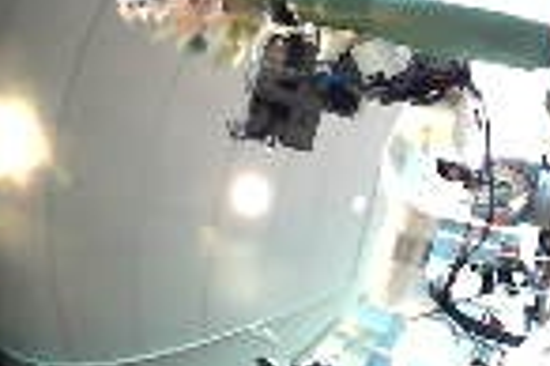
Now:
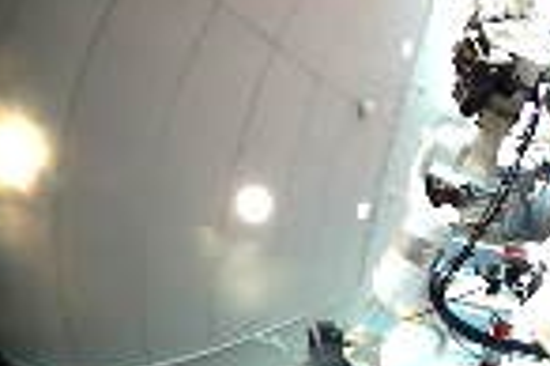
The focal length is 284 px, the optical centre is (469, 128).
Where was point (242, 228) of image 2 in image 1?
[239, 222]
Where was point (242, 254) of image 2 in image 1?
[239, 248]
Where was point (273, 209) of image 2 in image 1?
[269, 204]
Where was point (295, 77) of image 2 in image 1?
hidden
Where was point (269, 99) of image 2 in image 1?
hidden
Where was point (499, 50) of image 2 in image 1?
moved
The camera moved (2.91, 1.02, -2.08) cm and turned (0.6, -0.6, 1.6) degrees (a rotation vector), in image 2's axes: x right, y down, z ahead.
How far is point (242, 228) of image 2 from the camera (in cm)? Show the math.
Same point in image 1: (239, 222)
Lens distortion: too large to triangulate
Estimated depth ≈ 181.7 cm
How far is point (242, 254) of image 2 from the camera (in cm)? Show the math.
Same point in image 1: (239, 248)
Lens distortion: too large to triangulate
Estimated depth ≈ 180.6 cm
